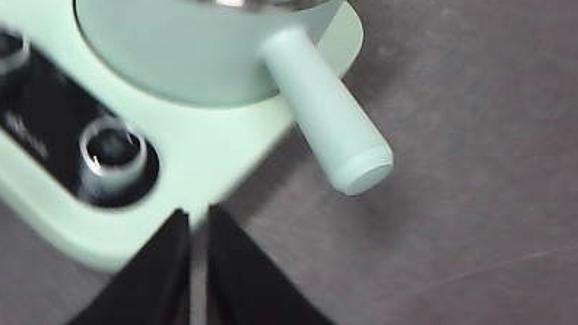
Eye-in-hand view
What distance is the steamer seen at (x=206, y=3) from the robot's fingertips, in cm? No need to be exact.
20 cm

